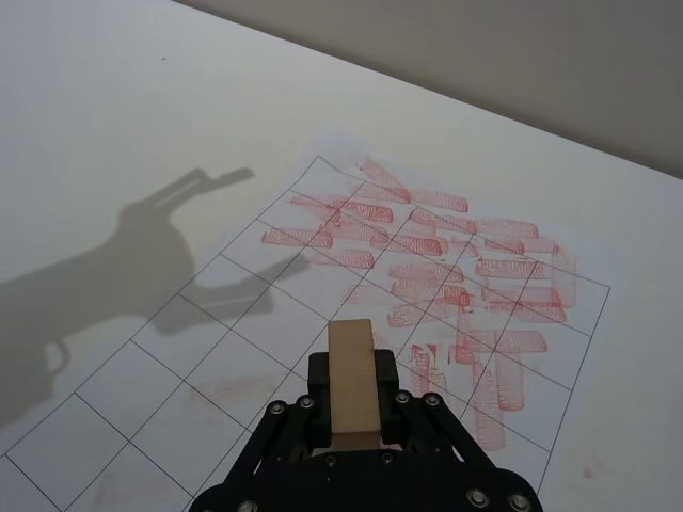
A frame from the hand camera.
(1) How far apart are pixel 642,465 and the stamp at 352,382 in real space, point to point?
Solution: 141mm
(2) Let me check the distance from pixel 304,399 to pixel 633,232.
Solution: 235mm
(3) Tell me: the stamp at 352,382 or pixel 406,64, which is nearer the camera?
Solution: the stamp at 352,382
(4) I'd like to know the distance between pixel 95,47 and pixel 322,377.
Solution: 410mm
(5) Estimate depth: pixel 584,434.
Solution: 192mm
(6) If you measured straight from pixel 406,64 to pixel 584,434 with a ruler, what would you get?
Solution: 303mm
